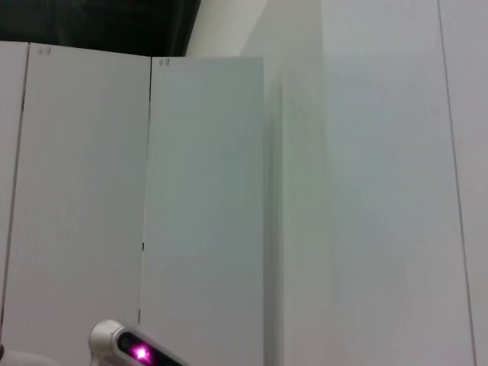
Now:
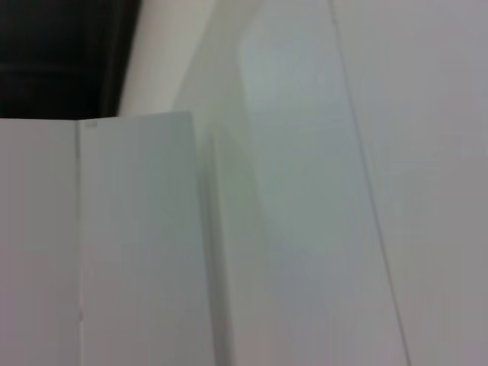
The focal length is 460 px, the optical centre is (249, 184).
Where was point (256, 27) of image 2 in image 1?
out of view
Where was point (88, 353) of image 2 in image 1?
[146, 277]
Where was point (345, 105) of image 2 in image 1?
[438, 55]
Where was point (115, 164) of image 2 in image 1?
[184, 103]
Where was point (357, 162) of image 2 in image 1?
[443, 115]
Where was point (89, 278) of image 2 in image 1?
[152, 209]
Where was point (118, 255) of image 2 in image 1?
[180, 191]
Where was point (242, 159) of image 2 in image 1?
[313, 108]
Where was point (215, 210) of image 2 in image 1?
[278, 157]
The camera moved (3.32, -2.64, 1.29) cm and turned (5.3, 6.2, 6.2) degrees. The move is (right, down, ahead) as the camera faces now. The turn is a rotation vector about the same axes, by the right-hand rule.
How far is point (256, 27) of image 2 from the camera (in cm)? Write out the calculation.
Match in image 1: out of view, so can't triangulate
Estimated depth ≈ 92.7 cm
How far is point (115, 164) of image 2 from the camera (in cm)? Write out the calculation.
Match in image 1: (184, 103)
Lens distortion: small
With the camera's turn undone = (184, 103) rotated by (-5.3, -6.2, -6.2) degrees = (127, 155)
Disparity in x = 127 - 115 = 12 px
Pixels from centre = 127 - 249 = -122 px
Depth = (focal length × move right - pixels from centre × move ahead) / disparity = (460 × 3.32 - (-122) × 1.29) / 12 = (1527.2 - (-157.38)) / 12 = 1684.58 / 12 = 140.4 cm
